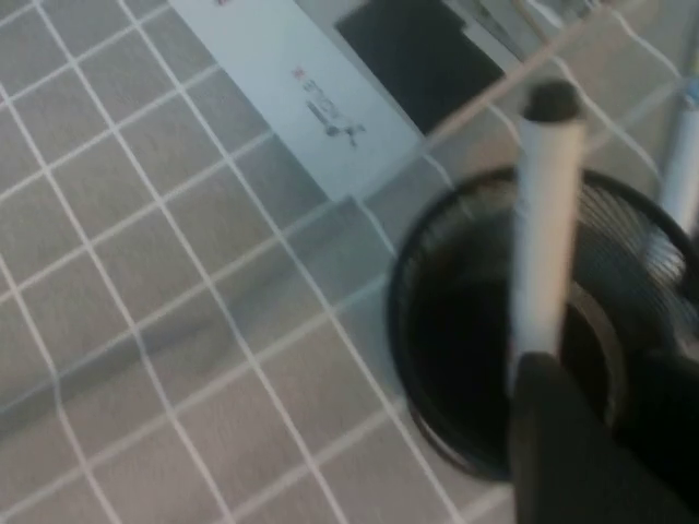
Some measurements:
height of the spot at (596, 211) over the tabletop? 8.2 cm
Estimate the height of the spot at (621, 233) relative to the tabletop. 7.6 cm
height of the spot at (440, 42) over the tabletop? 0.0 cm
